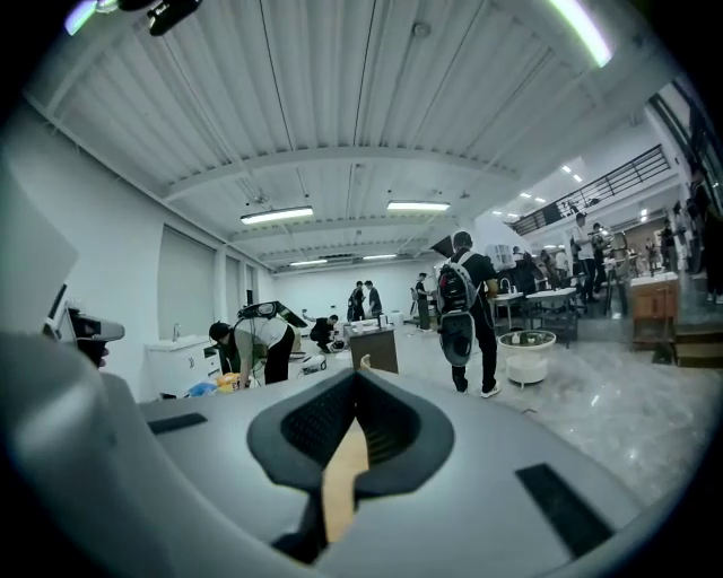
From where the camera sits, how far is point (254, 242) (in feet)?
12.680

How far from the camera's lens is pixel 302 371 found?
2661mm

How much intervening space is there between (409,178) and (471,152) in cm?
101.0

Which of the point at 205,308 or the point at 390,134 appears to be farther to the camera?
the point at 205,308

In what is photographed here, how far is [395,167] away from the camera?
214.0 centimetres

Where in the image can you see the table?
(342, 474)

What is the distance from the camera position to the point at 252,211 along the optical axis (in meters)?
2.642

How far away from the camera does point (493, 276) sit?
122.9 cm

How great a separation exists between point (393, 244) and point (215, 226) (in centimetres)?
457.7

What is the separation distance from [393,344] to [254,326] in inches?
55.37

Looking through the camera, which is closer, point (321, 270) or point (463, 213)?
point (463, 213)

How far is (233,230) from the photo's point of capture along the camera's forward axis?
3.127 m

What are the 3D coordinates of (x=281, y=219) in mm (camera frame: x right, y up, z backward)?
(-1545, 1309, -3131)

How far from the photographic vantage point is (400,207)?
2694 mm

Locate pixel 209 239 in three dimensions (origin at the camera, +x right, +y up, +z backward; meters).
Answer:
(-3.039, 0.918, -2.763)

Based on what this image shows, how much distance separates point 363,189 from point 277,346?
2.571 meters

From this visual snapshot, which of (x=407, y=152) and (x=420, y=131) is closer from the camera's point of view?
(x=420, y=131)

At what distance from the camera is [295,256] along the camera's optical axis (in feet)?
15.866
